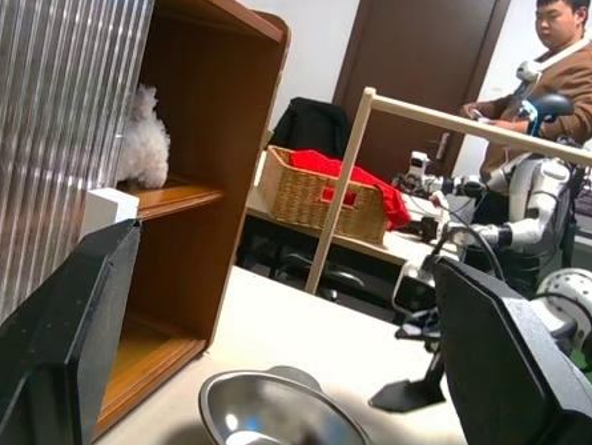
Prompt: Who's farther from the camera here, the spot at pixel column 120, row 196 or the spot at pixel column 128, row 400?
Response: The spot at pixel column 128, row 400

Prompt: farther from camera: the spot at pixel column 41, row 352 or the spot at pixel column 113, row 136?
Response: The spot at pixel column 113, row 136

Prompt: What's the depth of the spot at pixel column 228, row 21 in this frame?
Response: About 0.40 m

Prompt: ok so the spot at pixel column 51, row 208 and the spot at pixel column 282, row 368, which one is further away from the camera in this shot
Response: The spot at pixel column 282, row 368

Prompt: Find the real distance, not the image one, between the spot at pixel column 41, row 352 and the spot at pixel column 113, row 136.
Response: About 0.22 m

